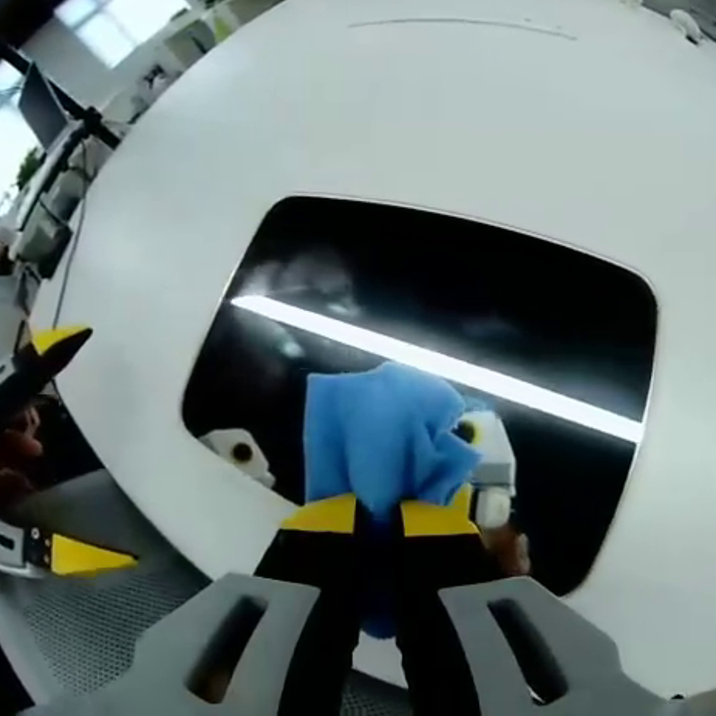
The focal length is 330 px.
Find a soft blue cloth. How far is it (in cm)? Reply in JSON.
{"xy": [379, 441], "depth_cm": 10.2}
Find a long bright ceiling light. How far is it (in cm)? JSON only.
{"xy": [469, 375], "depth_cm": 13.2}
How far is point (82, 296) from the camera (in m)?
0.28
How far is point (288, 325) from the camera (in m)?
0.17
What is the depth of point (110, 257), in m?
0.27
